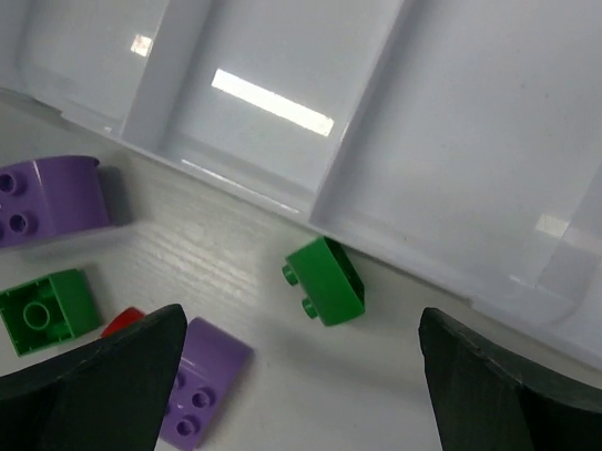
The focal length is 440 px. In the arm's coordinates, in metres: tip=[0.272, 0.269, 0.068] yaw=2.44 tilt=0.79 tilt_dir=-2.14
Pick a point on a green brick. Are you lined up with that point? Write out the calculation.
Green brick: at (47, 310)
Spot straight below the gripper: (309, 306)
Error right in the picture ≈ -0.123 m
Error up in the picture ≈ -0.008 m
Picture right, in the arm's axes = (cos(yaw), sin(yaw)) = (cos(2.44), sin(2.44)) = (-0.764, 0.645)
Picture up, in the arm's axes = (-sin(yaw), cos(yaw)) = (-0.645, -0.764)
Move = error right × picture right + error up × picture up = -0.123 × (-0.764, 0.645) + (-0.008) × (-0.645, -0.764) = (0.099, -0.073) m
New position = tip + move = (0.272, 0.269) + (0.099, -0.073) = (0.371, 0.196) m
Distance to move = √(0.099² + (-0.073)²) = 0.123 m
Lined up (within 0.02 m)? 0.123 ≥ 0.02, so no
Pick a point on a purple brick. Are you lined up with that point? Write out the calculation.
Purple brick: at (27, 202)
Spot straight below the gripper: (309, 306)
Error right in the picture ≈ -0.114 m
Error up in the picture ≈ 0.040 m
Picture right, in the arm's axes = (cos(yaw), sin(yaw)) = (cos(2.44), sin(2.44)) = (-0.764, 0.645)
Picture up, in the arm's axes = (-sin(yaw), cos(yaw)) = (-0.645, -0.764)
Move = error right × picture right + error up × picture up = -0.114 × (-0.764, 0.645) + 0.040 × (-0.645, -0.764) = (0.061, -0.104) m
New position = tip + move = (0.272, 0.269) + (0.061, -0.104) = (0.333, 0.165) m
Distance to move = √(0.061² + (-0.104)²) = 0.121 m
Lined up (within 0.02 m)? 0.121 ≥ 0.02, so no
